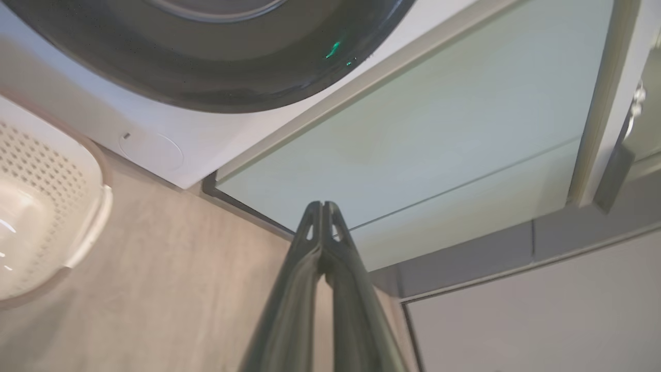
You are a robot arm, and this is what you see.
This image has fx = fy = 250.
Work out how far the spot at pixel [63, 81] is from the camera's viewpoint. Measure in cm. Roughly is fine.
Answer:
37
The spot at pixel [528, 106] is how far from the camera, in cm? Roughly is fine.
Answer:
48
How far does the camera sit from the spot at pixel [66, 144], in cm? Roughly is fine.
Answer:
33
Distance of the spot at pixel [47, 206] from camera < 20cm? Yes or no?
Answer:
No.
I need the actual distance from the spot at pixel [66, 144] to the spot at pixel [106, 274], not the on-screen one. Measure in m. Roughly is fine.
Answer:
0.23
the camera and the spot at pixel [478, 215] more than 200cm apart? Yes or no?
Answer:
No.
